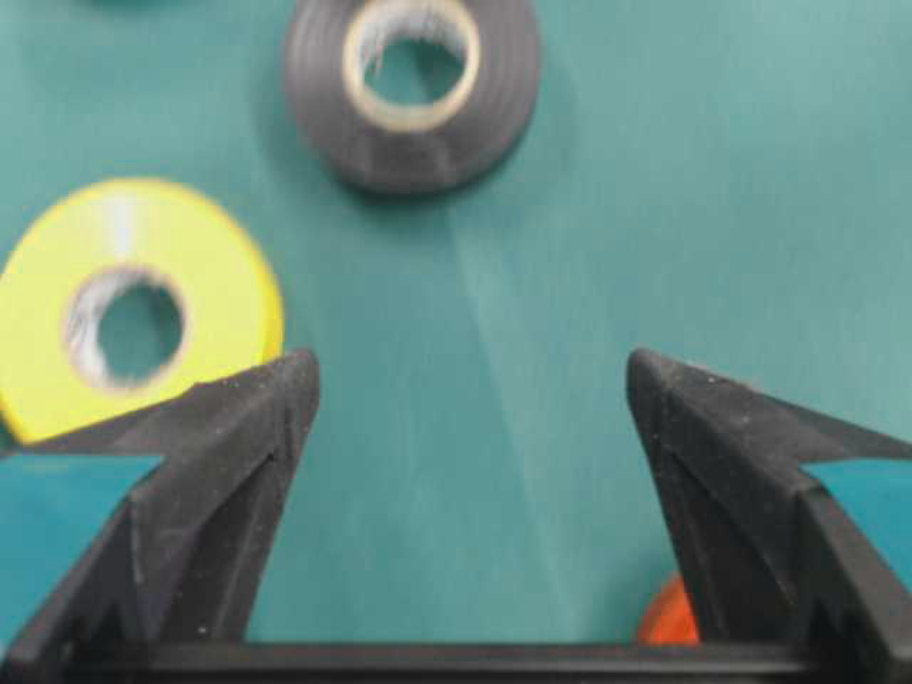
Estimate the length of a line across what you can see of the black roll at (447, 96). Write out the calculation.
True size ≈ 6.6 cm
Opposite edges: (289, 96), (536, 96)
Size in pixels = 536 - 289 = 247 px
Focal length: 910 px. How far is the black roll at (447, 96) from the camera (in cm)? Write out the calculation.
Depth = focal length × true size / size in pixels = 910 × 6.6 / 247 = 24.3 cm
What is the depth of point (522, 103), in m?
0.241
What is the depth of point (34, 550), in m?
0.092
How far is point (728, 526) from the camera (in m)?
0.130
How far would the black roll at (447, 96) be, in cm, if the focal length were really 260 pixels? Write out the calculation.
Depth = focal length × true size / size in pixels = 260 × 6.6 / 247 = 6.9 cm
